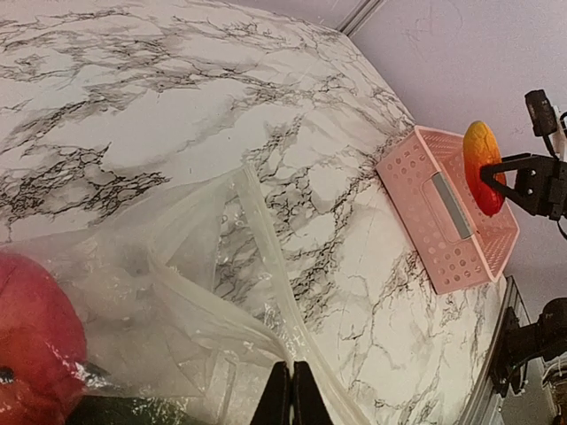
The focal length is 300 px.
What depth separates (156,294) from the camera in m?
0.175

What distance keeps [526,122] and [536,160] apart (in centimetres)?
32.3

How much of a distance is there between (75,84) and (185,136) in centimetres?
11.9

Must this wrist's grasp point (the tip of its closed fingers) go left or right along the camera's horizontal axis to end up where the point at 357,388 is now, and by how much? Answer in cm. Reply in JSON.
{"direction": "right", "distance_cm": 5.7}

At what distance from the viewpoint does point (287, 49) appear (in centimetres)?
42.4

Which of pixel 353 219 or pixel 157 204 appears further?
pixel 353 219

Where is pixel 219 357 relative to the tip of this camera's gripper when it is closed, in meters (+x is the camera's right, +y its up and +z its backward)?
(-0.047, -0.038, -0.085)

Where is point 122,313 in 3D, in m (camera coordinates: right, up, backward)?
(-0.102, -0.058, -0.157)

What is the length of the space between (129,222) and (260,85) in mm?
236

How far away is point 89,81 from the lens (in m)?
0.210

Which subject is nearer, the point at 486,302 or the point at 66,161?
the point at 66,161

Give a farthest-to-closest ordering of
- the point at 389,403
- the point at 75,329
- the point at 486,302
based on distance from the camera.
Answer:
the point at 486,302, the point at 389,403, the point at 75,329

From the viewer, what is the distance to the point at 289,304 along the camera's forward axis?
226mm

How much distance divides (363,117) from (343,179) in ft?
0.551

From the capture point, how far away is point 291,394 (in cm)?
8.0

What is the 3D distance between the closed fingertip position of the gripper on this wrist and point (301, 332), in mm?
131

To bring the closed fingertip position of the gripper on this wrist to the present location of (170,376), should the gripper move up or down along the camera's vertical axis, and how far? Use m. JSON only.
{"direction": "down", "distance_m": 0.044}

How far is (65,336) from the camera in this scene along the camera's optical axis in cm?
12.5

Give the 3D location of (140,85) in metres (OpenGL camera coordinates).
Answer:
(-0.141, 0.126, -0.241)

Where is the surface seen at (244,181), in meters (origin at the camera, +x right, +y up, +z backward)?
(-0.038, 0.032, -0.257)

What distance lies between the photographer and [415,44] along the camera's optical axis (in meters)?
0.566

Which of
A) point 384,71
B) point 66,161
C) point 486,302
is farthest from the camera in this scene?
point 384,71

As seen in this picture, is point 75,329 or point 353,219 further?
point 353,219

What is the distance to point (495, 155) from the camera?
0.287 meters

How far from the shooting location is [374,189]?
0.362 m

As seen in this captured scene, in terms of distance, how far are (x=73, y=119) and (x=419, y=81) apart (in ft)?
2.173

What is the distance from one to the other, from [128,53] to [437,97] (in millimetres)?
603
